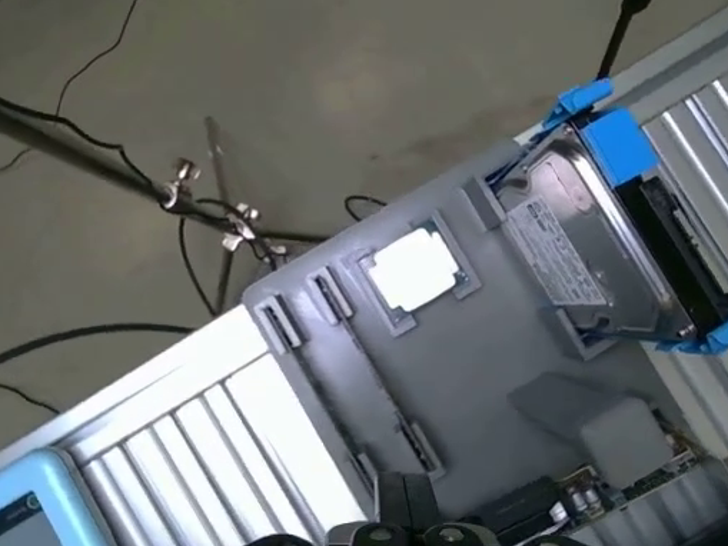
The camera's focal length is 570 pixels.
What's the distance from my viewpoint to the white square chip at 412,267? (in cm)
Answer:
Close to 35.0cm.
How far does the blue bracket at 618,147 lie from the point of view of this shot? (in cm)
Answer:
Roughly 21.3cm from the viewpoint.
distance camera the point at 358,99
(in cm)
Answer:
The point at 358,99 sits about 124.3cm away.
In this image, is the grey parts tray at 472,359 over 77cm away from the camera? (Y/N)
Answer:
N
